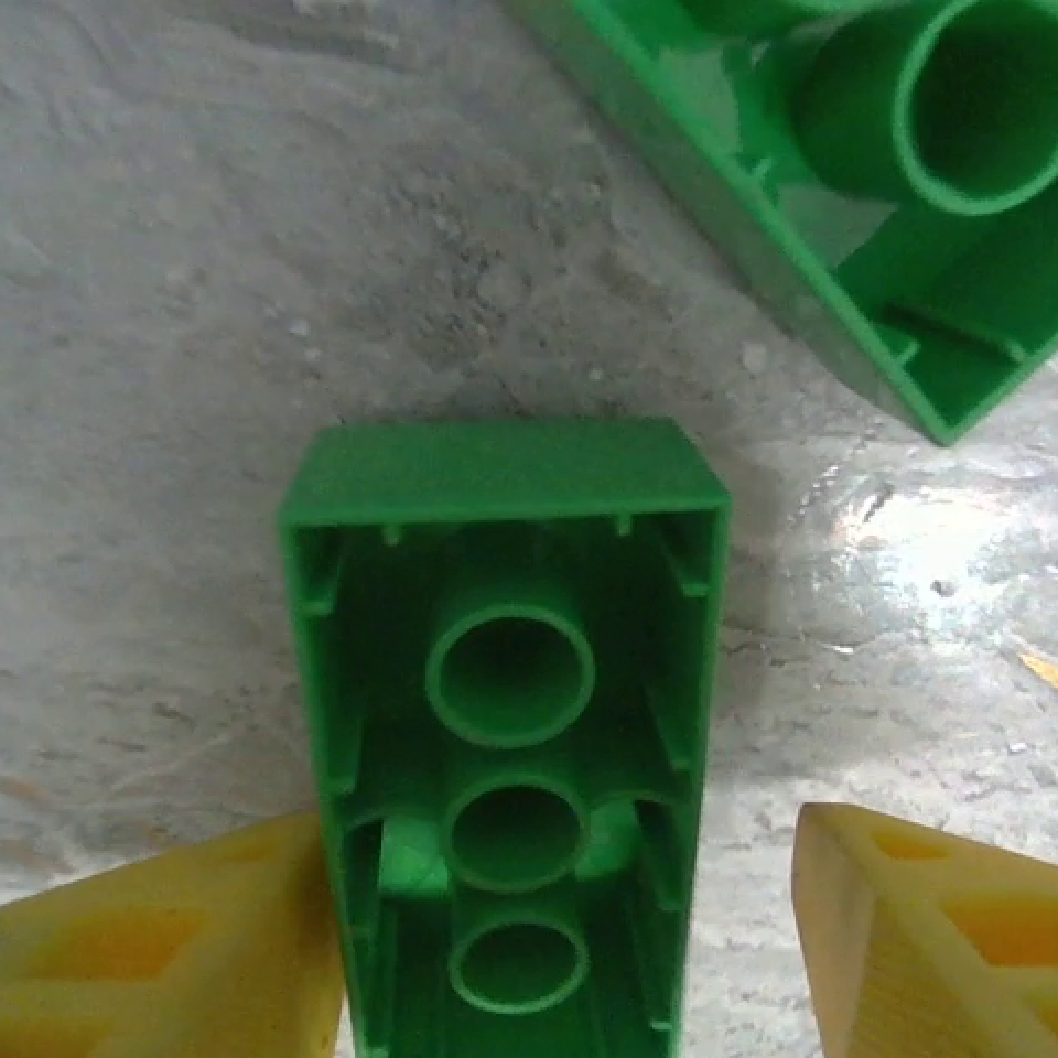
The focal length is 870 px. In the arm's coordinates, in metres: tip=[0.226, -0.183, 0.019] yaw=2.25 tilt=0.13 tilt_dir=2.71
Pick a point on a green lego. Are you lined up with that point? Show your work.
Green lego: pixel (505, 706)
Going straight down, the gripper lands at: (571, 855)
Gap right in the picture ≈ -0.006 m
Gap up in the picture ≈ 0.027 m
Picture right, in the arm's axes = (cos(yaw), sin(yaw)) = (cos(2.25), sin(2.25)) = (-0.628, 0.778)
Picture up, in the arm's axes = (-sin(yaw), cos(yaw)) = (-0.778, -0.628)
Move = gap right · picture right + gap up · picture up = -0.006 · (-0.628, 0.778) + 0.027 · (-0.778, -0.628) = (-0.017, -0.022) m
New position = tip + move = (0.226, -0.183) + (-0.017, -0.022) = (0.209, -0.205) m
Distance to move = √((-0.017)² + (-0.022)²) = 0.028 m
Lined up (within 0.02 m)? 0.028 ≥ 0.02, so no
